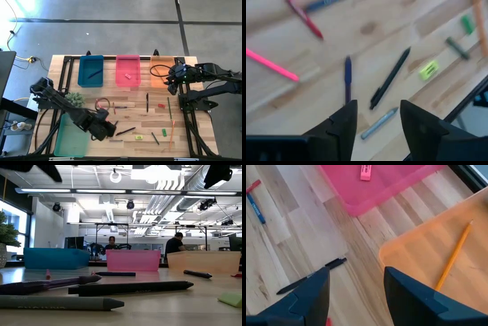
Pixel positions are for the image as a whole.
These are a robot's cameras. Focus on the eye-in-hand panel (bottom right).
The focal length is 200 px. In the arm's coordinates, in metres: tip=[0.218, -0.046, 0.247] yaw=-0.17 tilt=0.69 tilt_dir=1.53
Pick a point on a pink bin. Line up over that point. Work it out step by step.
Pink bin: at (386, 169)
Spot straight below the gripper: (361, 297)
Gap right in the picture ≈ 0.062 m
Gap up in the picture ≈ 0.269 m
Picture right, in the arm's axes = (cos(yaw), sin(yaw)) = (cos(-0.17), sin(-0.17)) = (0.986, -0.169)
Picture up, in the arm's axes = (-sin(yaw), cos(yaw)) = (0.169, 0.986)
Move = gap right · picture right + gap up · picture up = 0.062 · (0.986, -0.169) + 0.269 · (0.169, 0.986) = (0.107, 0.255) m
Target = tip + move = (0.218, -0.046) + (0.107, 0.255) = (0.325, 0.209) m
Distance to move = √(0.107² + 0.255²) = 0.277 m
Lined up to begin with (within 0.02 m)? 0.277 ≥ 0.02, so no
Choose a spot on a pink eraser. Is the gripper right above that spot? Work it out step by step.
Pink eraser: at (365, 169)
Spot straight below the gripper: (361, 297)
Gap right in the picture ≈ 0.017 m
Gap up in the picture ≈ 0.266 m
Picture right, in the arm's axes = (cos(yaw), sin(yaw)) = (cos(-0.17), sin(-0.17)) = (0.986, -0.169)
Picture up, in the arm's axes = (-sin(yaw), cos(yaw)) = (0.169, 0.986)
Move = gap right · picture right + gap up · picture up = 0.017 · (0.986, -0.169) + 0.266 · (0.169, 0.986) = (0.062, 0.259) m
Target = tip + move = (0.218, -0.046) + (0.062, 0.259) = (0.280, 0.213) m
Distance to move = √(0.062² + 0.259²) = 0.266 m
Lined up (within 0.02 m)? 0.266 ≥ 0.02, so no
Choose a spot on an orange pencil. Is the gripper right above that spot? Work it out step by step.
Orange pencil: at (453, 255)
Spot straight below the gripper: (361, 297)
Gap right in the picture ≈ 0.172 m
Gap up in the picture ≈ 0.072 m
Picture right, in the arm's axes = (cos(yaw), sin(yaw)) = (cos(-0.17), sin(-0.17)) = (0.986, -0.169)
Picture up, in the arm's axes = (-sin(yaw), cos(yaw)) = (0.169, 0.986)
Move = gap right · picture right + gap up · picture up = 0.172 · (0.986, -0.169) + 0.072 · (0.169, 0.986) = (0.182, 0.042) m
Target = tip + move = (0.218, -0.046) + (0.182, 0.042) = (0.400, -0.004) m
Distance to move = √(0.182² + 0.042²) = 0.187 m
Lined up (within 0.02 m)? 0.187 ≥ 0.02, so no
